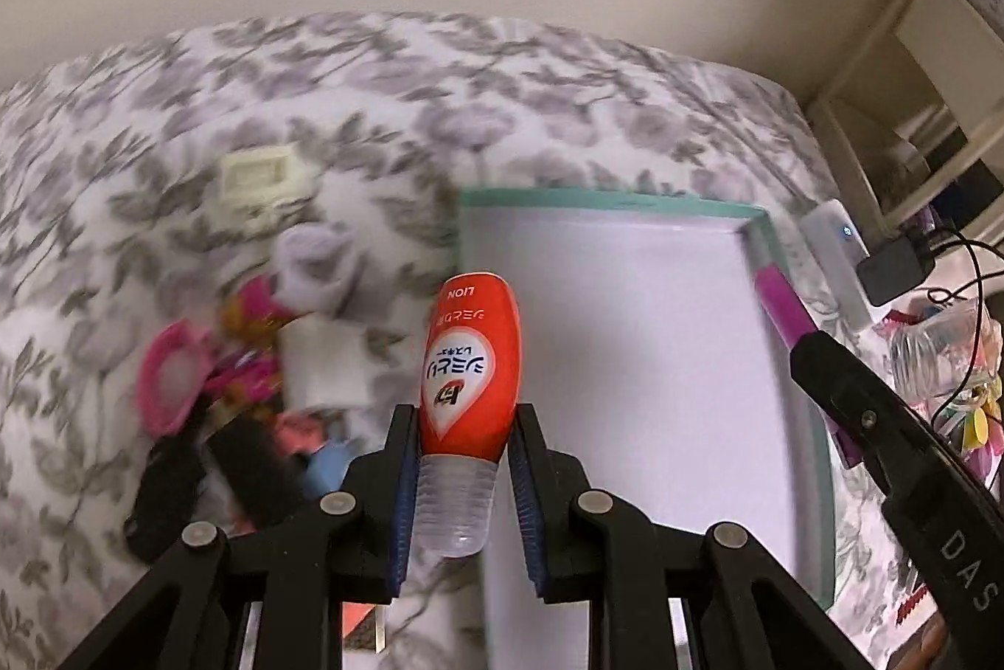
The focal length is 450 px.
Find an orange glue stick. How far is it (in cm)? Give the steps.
Position in the image: (470, 375)
Edges: (420, 407), (512, 421)
Size in pixels = √((512 − 420)² + (421 − 407)²) = 93 px
Physical size ≈ 2.4 cm
Distance from the camera = focal length × physical size / size in pixels = 450 × 2.4 / 93 = 11.6 cm
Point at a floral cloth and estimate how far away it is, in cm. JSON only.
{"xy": [93, 239], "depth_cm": 24.7}
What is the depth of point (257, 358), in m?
0.208
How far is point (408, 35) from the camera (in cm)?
34.3
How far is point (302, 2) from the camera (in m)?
0.346
